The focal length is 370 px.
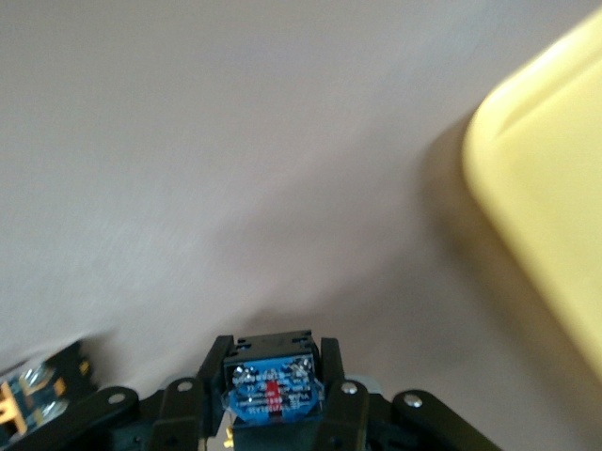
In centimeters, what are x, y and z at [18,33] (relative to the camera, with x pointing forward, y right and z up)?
(19.1, -15.0, 10.2)

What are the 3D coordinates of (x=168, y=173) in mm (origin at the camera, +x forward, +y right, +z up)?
(197, -73, 29)

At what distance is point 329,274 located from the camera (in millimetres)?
203

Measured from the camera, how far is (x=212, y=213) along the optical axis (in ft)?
0.652

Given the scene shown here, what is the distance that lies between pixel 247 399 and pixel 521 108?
0.187m

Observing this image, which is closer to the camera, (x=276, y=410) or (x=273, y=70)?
(x=276, y=410)

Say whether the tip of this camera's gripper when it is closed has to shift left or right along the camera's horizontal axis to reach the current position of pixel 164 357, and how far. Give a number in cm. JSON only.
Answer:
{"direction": "left", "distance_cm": 6.5}

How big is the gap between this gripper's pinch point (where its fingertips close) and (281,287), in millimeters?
46

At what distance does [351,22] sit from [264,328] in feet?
0.582

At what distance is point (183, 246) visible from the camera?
0.198 m

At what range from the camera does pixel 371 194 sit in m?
0.203

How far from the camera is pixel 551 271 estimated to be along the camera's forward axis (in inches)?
6.97

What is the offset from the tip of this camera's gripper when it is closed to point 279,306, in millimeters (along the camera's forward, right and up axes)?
(38, -2, 16)

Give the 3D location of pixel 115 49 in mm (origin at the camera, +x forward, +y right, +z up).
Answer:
(194, -101, 96)

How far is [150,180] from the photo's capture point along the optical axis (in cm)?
19.6

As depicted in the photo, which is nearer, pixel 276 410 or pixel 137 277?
pixel 276 410

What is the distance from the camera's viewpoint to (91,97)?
7.62 inches

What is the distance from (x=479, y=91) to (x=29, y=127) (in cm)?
24.8

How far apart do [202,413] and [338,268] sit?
0.374 ft

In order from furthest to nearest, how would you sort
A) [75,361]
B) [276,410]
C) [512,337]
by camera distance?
[512,337] > [75,361] > [276,410]

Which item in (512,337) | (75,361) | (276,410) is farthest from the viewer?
(512,337)

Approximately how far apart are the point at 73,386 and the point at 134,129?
0.133m

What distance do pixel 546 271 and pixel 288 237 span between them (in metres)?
0.131

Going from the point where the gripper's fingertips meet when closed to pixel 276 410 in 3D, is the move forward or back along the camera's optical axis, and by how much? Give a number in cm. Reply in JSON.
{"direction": "back", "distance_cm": 3.6}

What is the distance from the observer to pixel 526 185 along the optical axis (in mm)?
207

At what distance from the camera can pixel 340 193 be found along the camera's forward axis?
203mm

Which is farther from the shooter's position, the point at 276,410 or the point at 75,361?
the point at 75,361
